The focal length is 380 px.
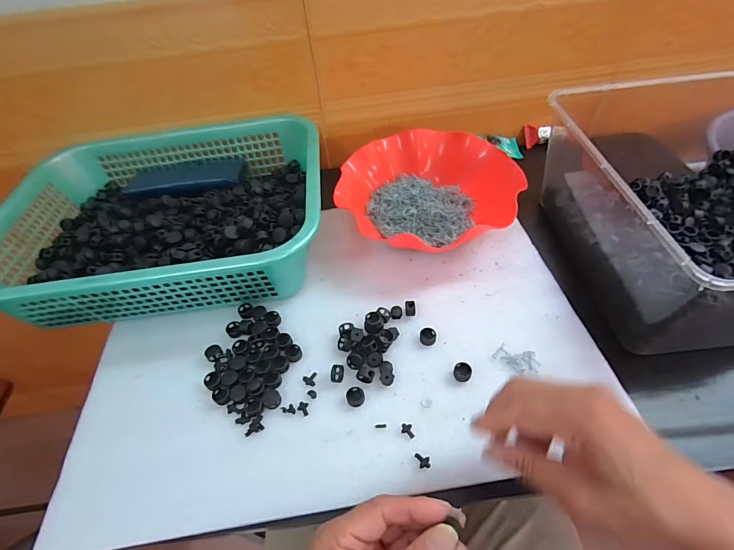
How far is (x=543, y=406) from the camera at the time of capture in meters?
0.235

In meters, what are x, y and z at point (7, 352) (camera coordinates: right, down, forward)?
(-1.177, 0.253, 1.250)

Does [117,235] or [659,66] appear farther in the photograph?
[659,66]

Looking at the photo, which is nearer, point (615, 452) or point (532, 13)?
point (615, 452)

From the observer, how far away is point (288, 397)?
0.375m

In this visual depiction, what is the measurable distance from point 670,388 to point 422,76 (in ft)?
1.634

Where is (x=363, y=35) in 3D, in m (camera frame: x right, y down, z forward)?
(-0.004, -0.324, 0.517)

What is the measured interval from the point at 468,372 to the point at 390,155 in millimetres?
329

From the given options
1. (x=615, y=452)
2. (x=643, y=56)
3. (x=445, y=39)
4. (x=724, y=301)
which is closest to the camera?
(x=615, y=452)

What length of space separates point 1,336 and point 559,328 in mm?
1606

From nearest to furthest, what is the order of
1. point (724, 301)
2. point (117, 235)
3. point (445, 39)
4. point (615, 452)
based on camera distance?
point (615, 452), point (724, 301), point (117, 235), point (445, 39)

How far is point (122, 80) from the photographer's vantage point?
0.519 m

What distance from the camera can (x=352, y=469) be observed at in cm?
33.1

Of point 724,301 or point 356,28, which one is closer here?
point 724,301

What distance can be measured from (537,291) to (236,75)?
1.612 feet

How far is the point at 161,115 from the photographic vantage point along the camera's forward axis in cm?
55.6

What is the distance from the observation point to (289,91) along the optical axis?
557 millimetres

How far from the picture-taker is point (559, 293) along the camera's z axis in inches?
16.93

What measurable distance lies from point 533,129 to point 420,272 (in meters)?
0.354

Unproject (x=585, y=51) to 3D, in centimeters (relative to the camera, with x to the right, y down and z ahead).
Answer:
(32.5, -33.3, 56.8)

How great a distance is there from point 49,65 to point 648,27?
83.3 centimetres

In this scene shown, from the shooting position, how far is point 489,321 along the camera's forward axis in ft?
1.363

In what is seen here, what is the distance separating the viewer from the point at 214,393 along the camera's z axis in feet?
1.249
